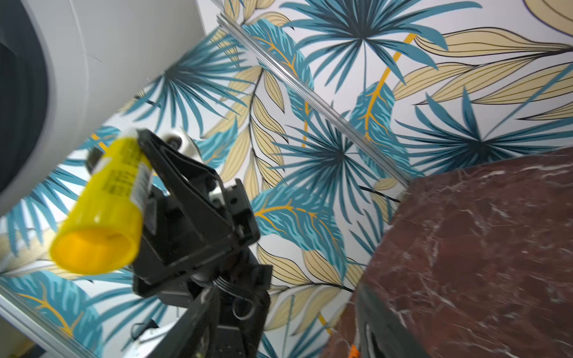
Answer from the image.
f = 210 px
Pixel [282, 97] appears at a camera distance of 82 centimeters.
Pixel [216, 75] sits 77 centimeters from the camera.
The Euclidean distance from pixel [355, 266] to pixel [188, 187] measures 78 centimeters.
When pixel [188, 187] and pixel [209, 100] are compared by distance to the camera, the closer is pixel [188, 187].
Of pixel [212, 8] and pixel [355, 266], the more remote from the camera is pixel [212, 8].
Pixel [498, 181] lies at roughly 52 centimeters from the camera.
